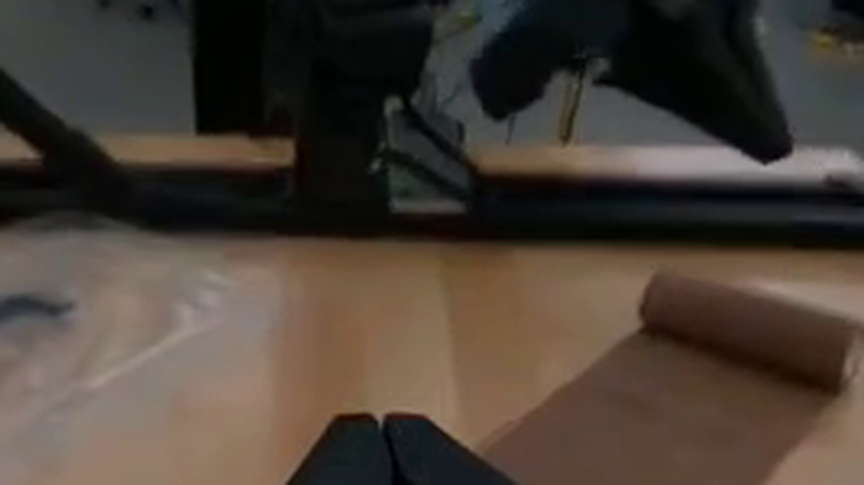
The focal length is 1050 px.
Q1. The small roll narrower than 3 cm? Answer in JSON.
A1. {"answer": false}

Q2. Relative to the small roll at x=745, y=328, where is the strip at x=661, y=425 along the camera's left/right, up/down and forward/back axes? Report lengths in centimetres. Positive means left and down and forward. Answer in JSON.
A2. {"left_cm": 5.7, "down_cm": 4.2, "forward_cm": -4.4}

